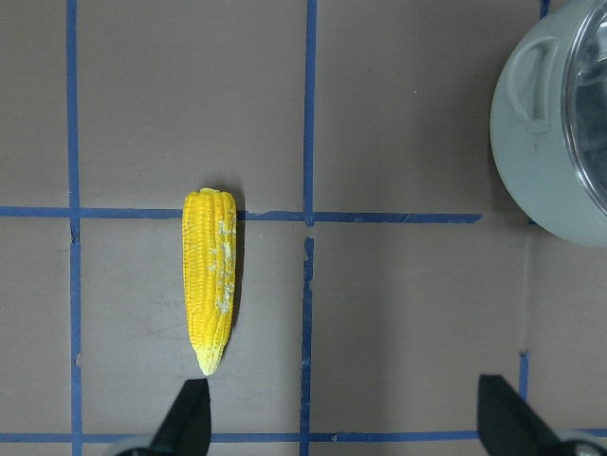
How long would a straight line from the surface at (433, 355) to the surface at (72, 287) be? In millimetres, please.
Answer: Approx. 388 mm.
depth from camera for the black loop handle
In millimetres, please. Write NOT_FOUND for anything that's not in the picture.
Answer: NOT_FOUND
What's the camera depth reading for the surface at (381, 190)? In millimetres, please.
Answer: Approx. 463 mm.
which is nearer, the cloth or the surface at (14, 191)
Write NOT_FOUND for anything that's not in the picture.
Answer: NOT_FOUND
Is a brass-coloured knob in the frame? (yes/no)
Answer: No.
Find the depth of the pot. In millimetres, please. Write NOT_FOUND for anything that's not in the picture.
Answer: Approx. 347 mm.
